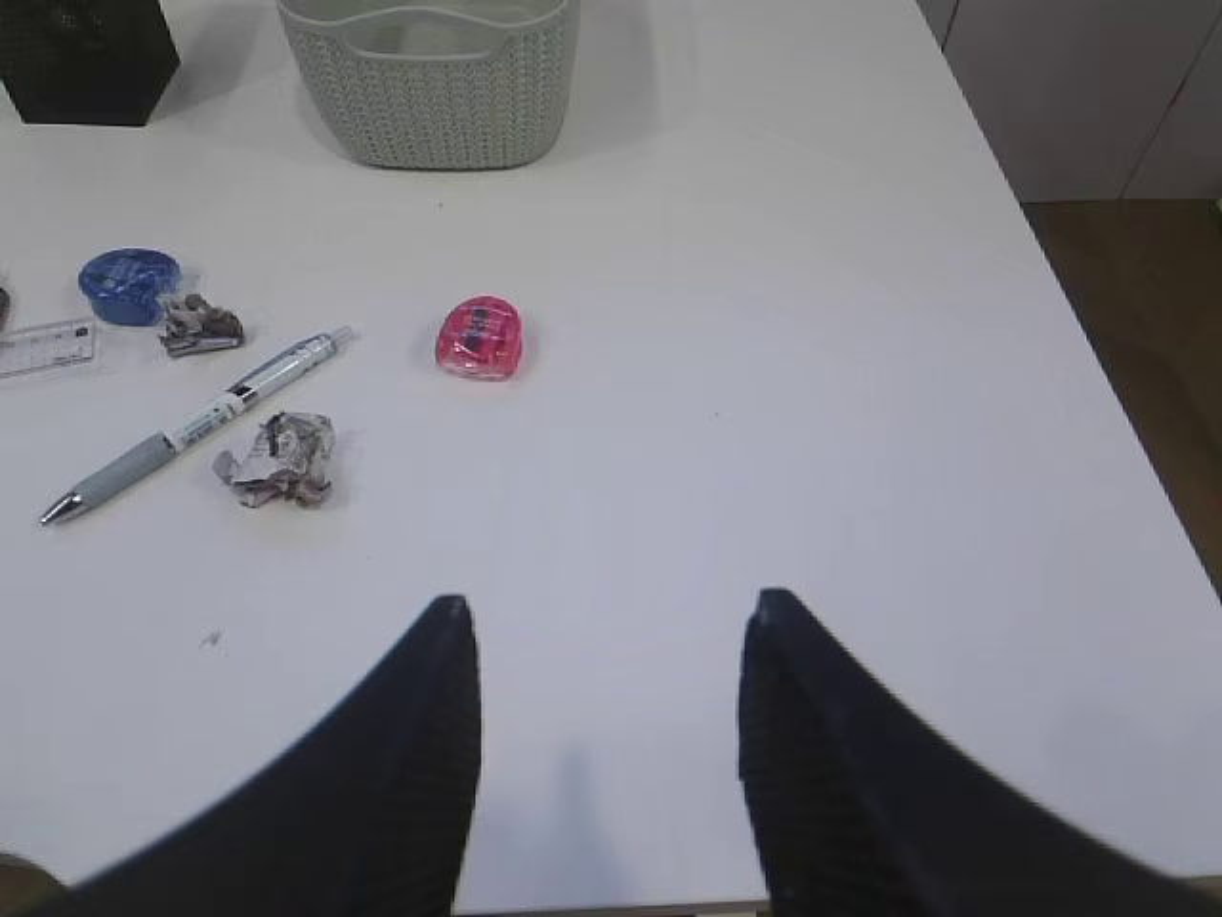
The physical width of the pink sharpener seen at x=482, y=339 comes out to 3.9 centimeters.
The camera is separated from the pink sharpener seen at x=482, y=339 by 43.0 centimeters.
